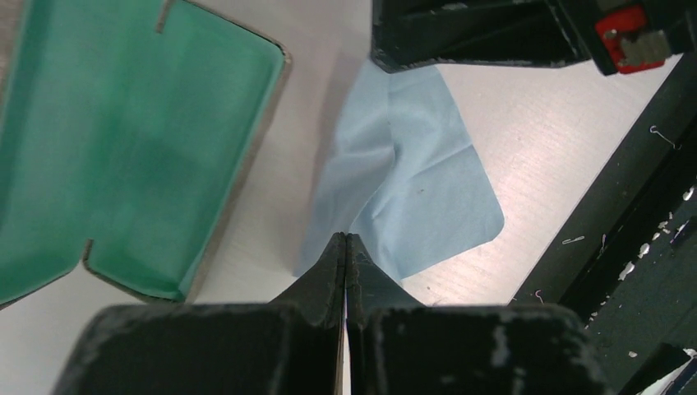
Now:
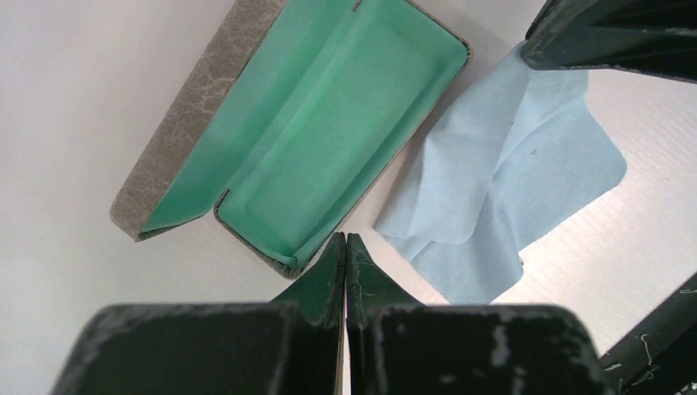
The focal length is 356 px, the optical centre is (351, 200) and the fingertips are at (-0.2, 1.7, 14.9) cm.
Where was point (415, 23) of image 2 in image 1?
[228, 31]
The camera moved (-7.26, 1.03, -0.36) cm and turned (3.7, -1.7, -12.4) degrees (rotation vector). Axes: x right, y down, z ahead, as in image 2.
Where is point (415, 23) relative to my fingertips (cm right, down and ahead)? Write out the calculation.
Match in image 1: (228, 31)
Lens distortion: small
With the camera's turn undone = (228, 31) rotated by (-3.7, 1.7, 12.4) degrees = (278, 39)
Shift in x = 278 - 415 = -137 px
Pixels from centre = 278 - 351 = -73 px
Depth = (focal length * move right - pixels from centre * move ahead) / shift = (356 * (-7.26) - (-73) * (-0.36)) / (-137) = (-2584.56 - 26.28) / (-137) = -2610.84 / (-137) = 19.1 cm
Right of the camera = (x - centre x) * depth / focal length = (415 - 351) * 19.1 / 356 = 3.4 cm
Down from the camera = (y - centre y) * depth / focal length = (23 - 200) * 19.1 / 356 = -9.5 cm
From the fingertips = (right, down, depth) - fingertips = (3.4, -9.5, 19.1) - (-0.2, 1.7, 14.9) = (3.6, -11.2, 4.2) cm
Between the fingers? no
